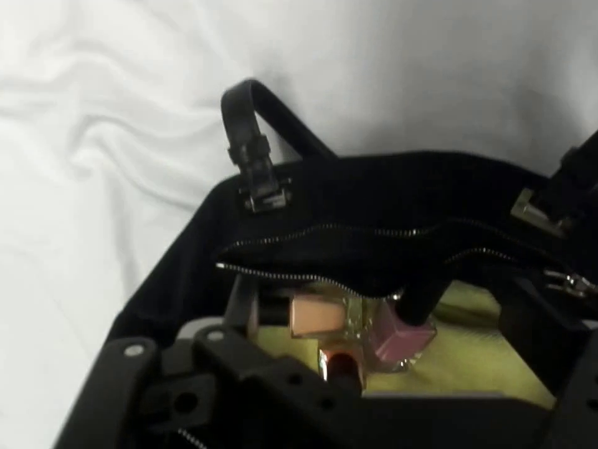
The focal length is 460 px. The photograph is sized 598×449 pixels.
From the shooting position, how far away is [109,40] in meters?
0.29

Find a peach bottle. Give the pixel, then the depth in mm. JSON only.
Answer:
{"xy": [317, 317], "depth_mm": 272}

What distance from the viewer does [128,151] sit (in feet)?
1.02

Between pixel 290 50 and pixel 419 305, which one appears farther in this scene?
pixel 290 50

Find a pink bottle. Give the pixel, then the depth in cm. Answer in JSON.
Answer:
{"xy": [400, 338], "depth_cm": 25.5}

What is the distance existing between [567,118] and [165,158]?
247 millimetres

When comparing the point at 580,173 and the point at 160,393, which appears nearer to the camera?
the point at 160,393

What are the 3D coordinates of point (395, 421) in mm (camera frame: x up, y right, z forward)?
(-36, 18, 85)

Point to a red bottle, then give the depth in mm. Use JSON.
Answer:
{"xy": [342, 366], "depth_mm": 262}

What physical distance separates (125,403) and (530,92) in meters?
0.26

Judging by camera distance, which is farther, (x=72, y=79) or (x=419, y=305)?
(x=72, y=79)

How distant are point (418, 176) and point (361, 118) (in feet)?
0.27

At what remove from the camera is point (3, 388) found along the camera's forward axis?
0.42 metres

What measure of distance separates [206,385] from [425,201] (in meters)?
0.15

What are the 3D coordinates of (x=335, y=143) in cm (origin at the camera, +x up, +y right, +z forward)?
(5.1, 2.3, 28.8)

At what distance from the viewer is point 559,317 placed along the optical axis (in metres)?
0.13

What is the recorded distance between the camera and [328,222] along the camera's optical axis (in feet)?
0.79

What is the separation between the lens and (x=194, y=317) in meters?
0.23

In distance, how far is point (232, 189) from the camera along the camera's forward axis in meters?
0.22

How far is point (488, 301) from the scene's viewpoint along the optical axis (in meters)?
0.27
